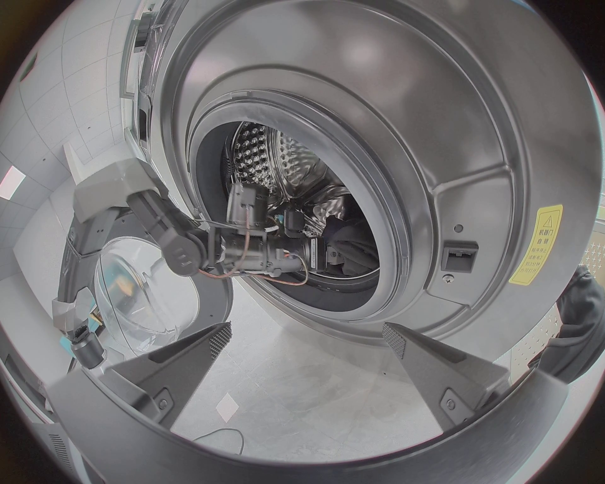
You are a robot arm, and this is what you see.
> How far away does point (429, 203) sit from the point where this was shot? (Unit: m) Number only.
0.076
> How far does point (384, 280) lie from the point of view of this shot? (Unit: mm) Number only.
125
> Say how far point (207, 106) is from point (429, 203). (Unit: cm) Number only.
18.9
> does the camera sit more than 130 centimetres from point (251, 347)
Nope
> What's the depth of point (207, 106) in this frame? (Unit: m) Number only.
0.109
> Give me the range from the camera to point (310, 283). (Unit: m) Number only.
0.330
